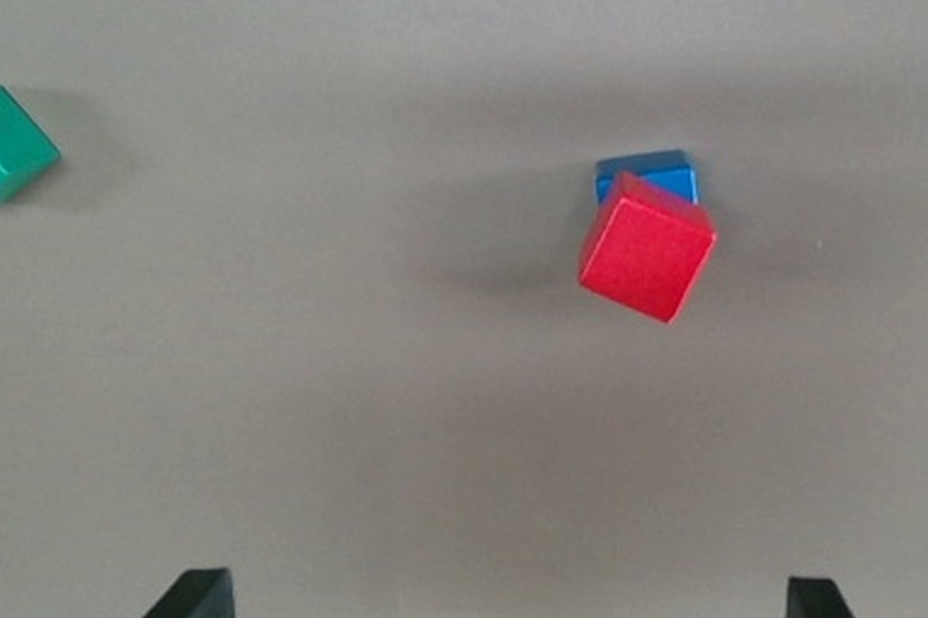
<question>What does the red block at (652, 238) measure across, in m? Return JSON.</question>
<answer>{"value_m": 0.053}</answer>
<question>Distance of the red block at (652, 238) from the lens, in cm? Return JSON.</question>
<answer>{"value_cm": 42.6}</answer>
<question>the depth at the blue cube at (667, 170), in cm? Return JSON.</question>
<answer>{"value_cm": 47.5}</answer>
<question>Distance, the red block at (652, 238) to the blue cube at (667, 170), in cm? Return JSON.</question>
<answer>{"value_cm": 6.1}</answer>
